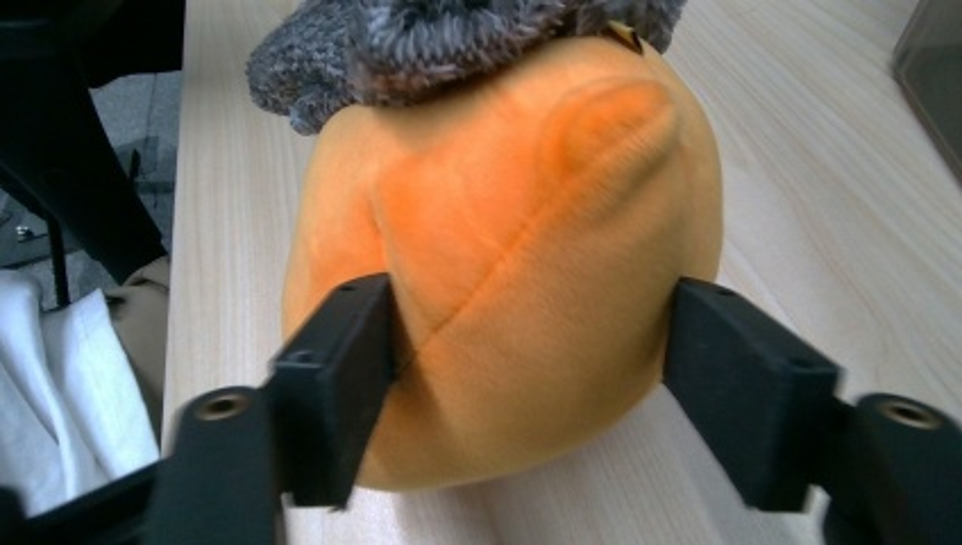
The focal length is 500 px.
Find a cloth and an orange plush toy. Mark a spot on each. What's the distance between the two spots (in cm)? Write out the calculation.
Cloth: pixel (78, 439), depth ≈ 23.9 cm
Orange plush toy: pixel (522, 191), depth ≈ 9.6 cm
Gap in the image plane ≈ 22.7 cm
Depth gap = 23.9 - 9.6 = 14.3 cm
Straight-line distance = √(gap in the image plane² + depth gap²) = √(22.7² + 14.3²) = 26.8 cm
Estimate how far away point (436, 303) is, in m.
0.085
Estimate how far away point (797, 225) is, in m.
0.202
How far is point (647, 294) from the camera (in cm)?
8.8
